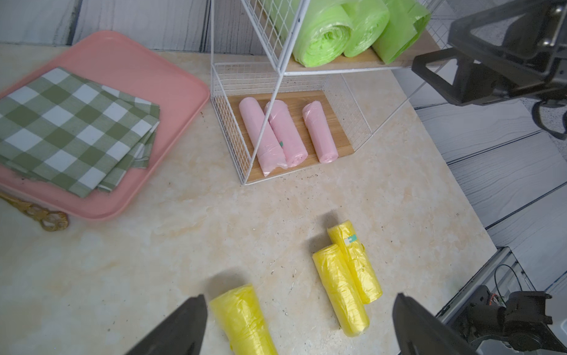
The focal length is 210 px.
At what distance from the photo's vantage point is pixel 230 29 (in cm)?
49.0

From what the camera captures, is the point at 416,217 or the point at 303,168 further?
the point at 416,217

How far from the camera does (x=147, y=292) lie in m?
0.29

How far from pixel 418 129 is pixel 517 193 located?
321mm

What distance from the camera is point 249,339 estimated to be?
0.861 ft

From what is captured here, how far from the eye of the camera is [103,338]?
0.842 ft

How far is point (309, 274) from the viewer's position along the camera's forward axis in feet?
1.20

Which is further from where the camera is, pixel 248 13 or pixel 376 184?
pixel 376 184

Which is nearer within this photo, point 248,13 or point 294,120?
point 248,13

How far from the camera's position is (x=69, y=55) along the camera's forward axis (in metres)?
0.38

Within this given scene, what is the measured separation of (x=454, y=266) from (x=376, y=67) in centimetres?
52.6

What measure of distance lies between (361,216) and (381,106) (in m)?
0.37

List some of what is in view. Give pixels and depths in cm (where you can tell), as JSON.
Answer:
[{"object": "lone yellow roll", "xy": [245, 320], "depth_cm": 26.9}, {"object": "small gold utensil", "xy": [40, 214]}]

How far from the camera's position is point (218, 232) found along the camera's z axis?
0.35 metres

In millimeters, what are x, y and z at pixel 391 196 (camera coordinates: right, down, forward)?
(277, 46, 511)

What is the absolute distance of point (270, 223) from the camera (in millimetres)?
382

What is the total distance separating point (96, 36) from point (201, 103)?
0.20m

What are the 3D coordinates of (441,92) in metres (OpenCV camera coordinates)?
(0.196, -0.099, 0.250)
